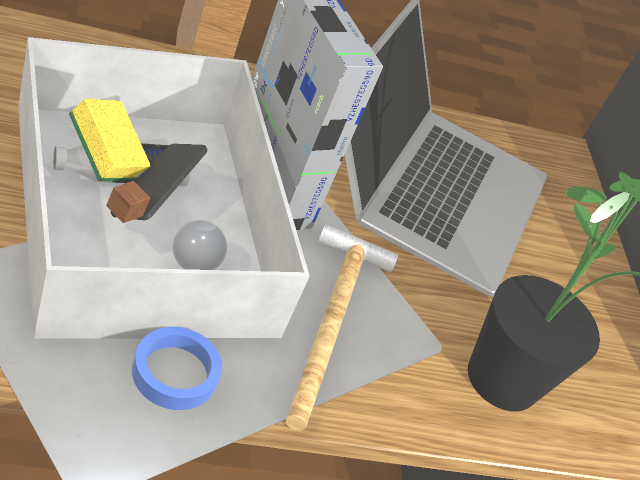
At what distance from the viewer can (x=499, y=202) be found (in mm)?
1587

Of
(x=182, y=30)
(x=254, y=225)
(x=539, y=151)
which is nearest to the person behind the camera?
(x=254, y=225)

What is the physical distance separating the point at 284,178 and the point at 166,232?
0.173 meters

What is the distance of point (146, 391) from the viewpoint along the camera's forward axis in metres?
1.149

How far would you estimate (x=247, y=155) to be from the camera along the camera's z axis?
1.411m

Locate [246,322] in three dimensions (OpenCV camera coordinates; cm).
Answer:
(-8.9, 10.0, 123.6)

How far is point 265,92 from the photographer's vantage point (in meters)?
1.397

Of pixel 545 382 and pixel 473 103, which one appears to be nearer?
pixel 545 382

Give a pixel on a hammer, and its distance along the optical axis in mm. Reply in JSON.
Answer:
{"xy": [334, 315], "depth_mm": 1297}

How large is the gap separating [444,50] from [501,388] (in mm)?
2578

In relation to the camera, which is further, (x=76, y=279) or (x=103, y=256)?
(x=103, y=256)

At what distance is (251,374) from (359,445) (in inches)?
6.03

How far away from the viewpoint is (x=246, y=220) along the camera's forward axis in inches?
55.03

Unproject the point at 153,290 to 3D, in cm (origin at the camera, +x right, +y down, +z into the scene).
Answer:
(-18.7, 5.7, 114.9)

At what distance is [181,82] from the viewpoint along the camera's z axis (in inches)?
56.84

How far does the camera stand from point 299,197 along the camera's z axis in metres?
1.365

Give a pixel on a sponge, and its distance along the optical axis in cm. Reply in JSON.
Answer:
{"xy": [109, 139], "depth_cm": 127.7}

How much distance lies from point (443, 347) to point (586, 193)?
0.350 m

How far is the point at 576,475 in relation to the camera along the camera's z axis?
4.189 ft
